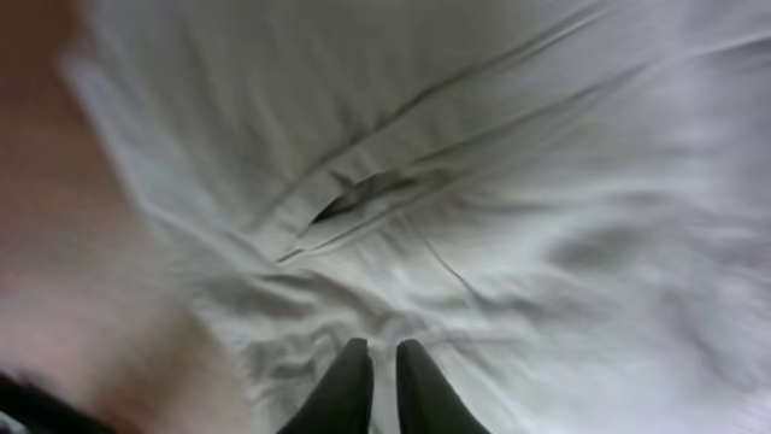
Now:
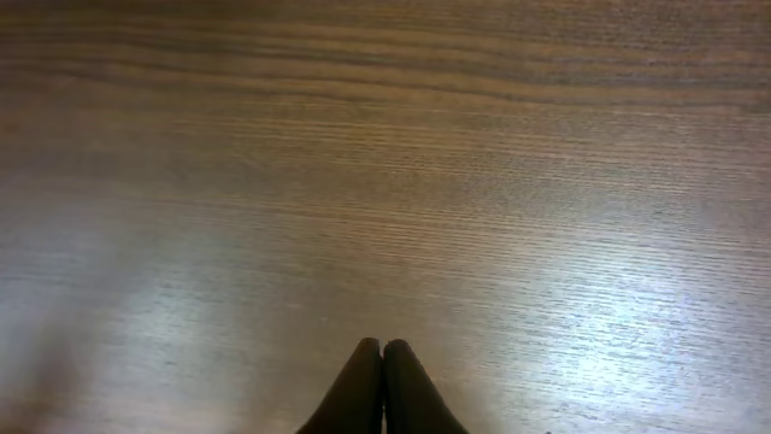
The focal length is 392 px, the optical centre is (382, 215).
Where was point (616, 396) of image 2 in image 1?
out of view
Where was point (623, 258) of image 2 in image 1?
out of view
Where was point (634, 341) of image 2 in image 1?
out of view
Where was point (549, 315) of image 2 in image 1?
out of view
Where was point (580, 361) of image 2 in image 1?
out of view
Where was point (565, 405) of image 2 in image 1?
out of view
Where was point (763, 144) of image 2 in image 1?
out of view
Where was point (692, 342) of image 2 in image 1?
out of view
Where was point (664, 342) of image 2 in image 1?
out of view
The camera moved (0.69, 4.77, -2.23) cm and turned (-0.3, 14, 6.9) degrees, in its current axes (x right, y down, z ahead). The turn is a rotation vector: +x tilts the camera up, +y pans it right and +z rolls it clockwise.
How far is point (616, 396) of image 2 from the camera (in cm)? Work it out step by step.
Same point in image 1: out of view, so can't triangulate
Depth: about 24.4 cm
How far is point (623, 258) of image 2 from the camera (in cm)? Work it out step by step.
Same point in image 1: out of view, so can't triangulate
Depth: about 21.9 cm
